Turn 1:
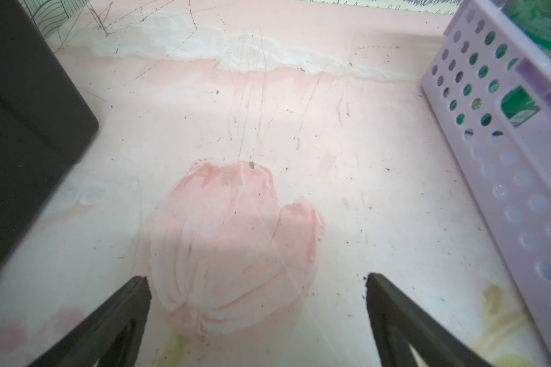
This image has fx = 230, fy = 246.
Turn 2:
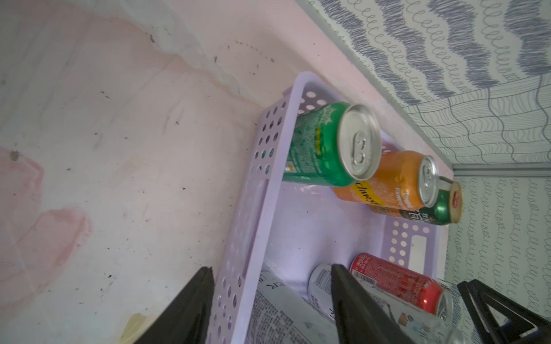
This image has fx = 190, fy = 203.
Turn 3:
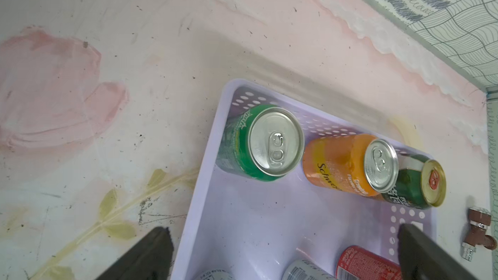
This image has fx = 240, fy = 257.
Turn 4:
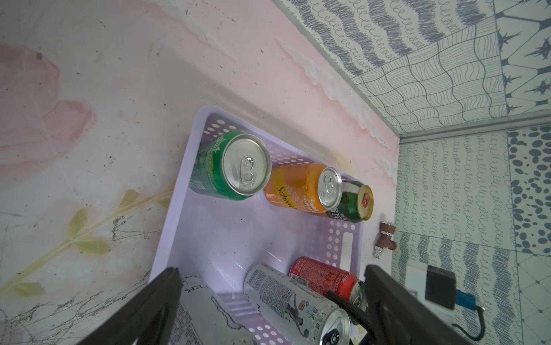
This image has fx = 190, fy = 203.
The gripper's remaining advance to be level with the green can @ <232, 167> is 0.09 m.
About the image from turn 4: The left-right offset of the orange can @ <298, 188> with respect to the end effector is 0.04 m right.
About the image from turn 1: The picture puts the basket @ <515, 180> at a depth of 0.14 m.
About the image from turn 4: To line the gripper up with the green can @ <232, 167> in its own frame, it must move 0.01 m up.
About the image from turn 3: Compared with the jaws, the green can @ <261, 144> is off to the left.
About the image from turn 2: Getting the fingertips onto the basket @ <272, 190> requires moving 0.00 m right, 0.01 m up and 0.06 m forward.
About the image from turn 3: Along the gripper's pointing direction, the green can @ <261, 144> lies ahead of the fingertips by 0.10 m.
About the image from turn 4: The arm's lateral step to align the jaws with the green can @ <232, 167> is 0.04 m left.
